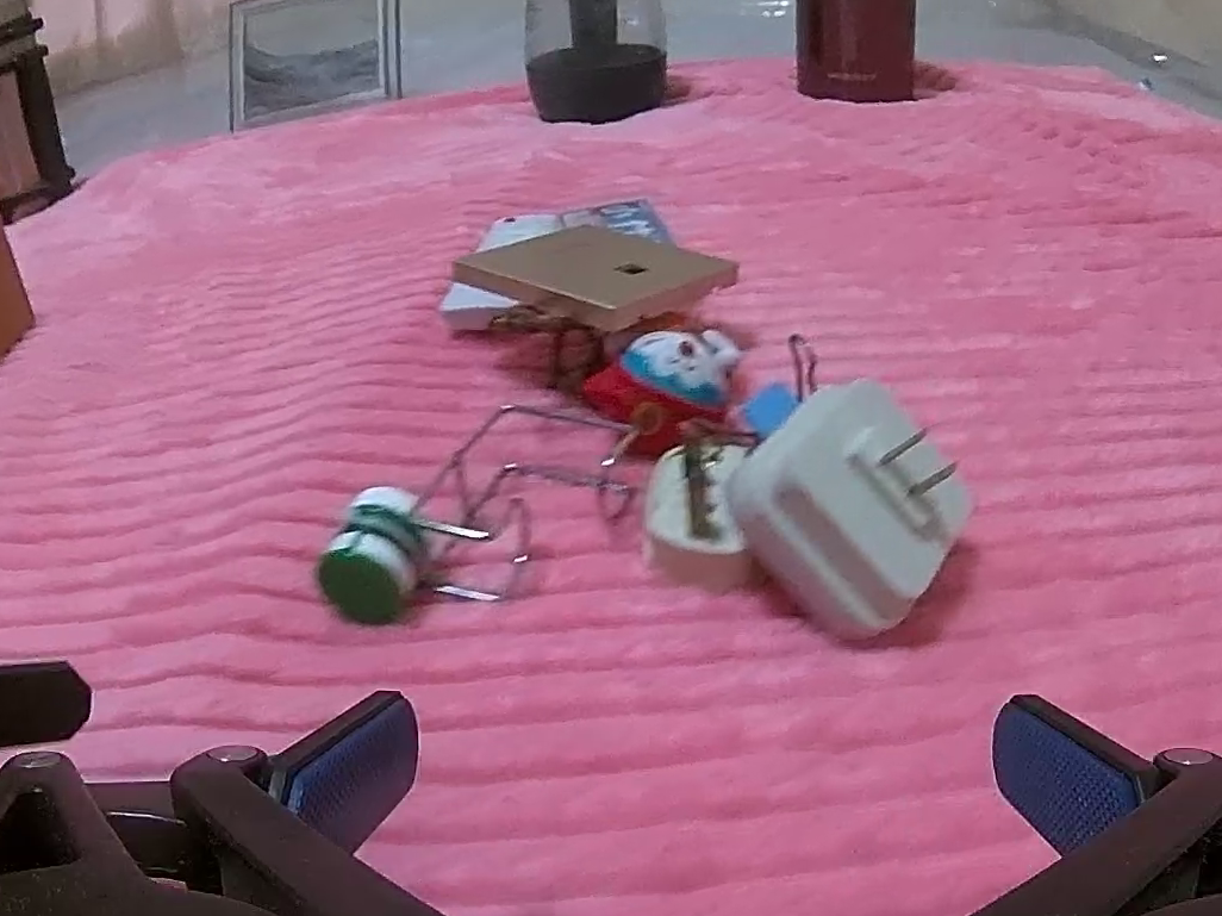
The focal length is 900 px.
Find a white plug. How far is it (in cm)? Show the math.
Location: (849, 505)
Edges: (778, 430), (928, 586)
Span in the image = √((928 - 778)² + (586 - 430)²) = 216 px
True span ≈ 6.2 cm
Depth = focal length · true span / span in the image = 900 · 6.2 / 216 = 25.8 cm
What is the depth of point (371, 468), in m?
0.323
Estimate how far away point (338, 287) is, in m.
0.458
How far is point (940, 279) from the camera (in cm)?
44.4
